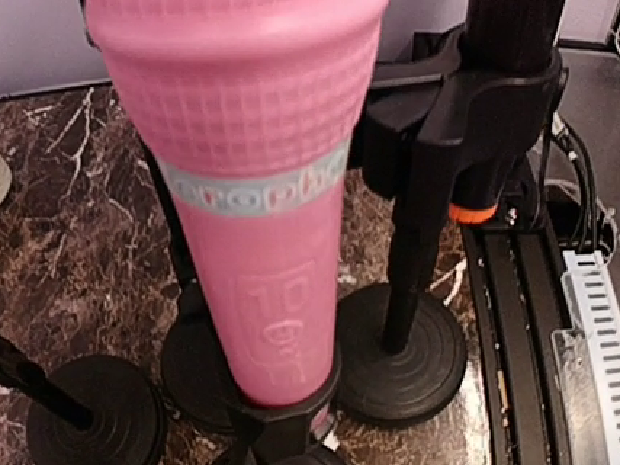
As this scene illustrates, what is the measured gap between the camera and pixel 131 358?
0.359m

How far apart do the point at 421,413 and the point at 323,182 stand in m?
0.272

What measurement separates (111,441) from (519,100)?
0.315 meters

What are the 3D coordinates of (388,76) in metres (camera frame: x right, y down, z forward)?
(0.028, -0.055, 0.168)

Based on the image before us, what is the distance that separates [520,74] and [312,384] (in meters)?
0.130

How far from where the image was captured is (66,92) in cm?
57.5

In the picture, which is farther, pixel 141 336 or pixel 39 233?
pixel 39 233

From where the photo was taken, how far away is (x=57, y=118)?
543 millimetres

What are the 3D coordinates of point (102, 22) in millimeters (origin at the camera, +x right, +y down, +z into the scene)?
(-27, -27, 57)

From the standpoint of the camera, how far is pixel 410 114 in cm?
16.0

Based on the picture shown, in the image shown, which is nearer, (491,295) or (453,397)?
(453,397)

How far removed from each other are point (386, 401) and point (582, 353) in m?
0.160

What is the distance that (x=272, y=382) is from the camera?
13.1 cm

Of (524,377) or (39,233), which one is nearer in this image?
(524,377)

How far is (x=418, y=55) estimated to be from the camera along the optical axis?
58.1cm

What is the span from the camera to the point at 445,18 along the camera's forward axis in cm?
58.2

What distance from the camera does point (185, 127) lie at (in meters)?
0.065

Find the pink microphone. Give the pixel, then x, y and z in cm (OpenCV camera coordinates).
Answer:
(238, 108), at (-0.9, -1.6, 6.3)
